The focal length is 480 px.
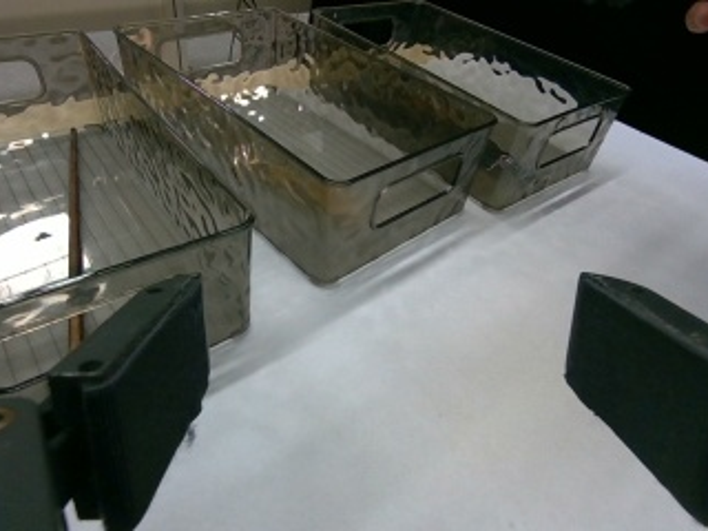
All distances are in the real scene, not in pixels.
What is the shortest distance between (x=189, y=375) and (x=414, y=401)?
0.581 feet

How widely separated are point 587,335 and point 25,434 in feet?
0.301

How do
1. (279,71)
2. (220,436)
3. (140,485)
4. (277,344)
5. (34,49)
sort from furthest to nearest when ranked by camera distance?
(279,71), (34,49), (277,344), (220,436), (140,485)

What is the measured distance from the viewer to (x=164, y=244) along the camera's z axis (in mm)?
300

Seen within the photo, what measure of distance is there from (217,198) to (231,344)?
7.7cm

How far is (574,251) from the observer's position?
0.356 metres

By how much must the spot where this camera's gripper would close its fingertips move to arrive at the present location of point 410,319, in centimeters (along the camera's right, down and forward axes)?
(2.4, 2.6, 17.1)

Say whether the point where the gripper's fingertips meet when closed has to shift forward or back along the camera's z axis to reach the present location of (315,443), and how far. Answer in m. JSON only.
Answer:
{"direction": "forward", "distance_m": 0.107}

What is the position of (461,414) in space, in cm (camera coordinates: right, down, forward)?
(5.4, 7.5, 24.1)

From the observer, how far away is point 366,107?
1.379ft

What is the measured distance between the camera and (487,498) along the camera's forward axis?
0.690 feet

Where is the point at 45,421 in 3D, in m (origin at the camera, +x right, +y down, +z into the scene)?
(-0.040, 0.020, 0.061)

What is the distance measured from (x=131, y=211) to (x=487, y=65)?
382 mm

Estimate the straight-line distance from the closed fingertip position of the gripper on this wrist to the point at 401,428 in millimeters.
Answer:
139

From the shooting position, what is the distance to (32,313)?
170mm

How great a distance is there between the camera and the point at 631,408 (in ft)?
0.272

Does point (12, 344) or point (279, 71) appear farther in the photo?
point (279, 71)

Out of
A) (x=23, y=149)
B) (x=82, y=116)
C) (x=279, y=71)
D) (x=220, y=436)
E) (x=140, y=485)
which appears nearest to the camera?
(x=140, y=485)

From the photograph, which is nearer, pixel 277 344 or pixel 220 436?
pixel 220 436

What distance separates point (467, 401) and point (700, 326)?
0.593 ft

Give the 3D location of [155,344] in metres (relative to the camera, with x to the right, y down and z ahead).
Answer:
(-0.030, 0.012, 0.072)

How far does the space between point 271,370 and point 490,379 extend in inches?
4.61

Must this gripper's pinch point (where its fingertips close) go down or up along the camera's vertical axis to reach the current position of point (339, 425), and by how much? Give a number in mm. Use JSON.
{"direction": "down", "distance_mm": 70}

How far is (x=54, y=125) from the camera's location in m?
0.375

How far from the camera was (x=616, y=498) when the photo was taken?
0.218 meters

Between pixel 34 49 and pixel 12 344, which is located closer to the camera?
pixel 12 344

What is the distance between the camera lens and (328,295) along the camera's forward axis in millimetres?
290
